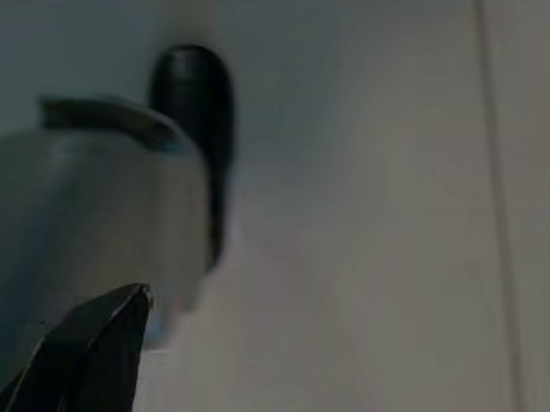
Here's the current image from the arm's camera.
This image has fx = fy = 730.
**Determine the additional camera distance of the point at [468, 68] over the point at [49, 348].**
49cm

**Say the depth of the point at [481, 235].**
62cm

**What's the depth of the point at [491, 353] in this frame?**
64cm

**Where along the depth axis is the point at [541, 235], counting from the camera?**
61cm

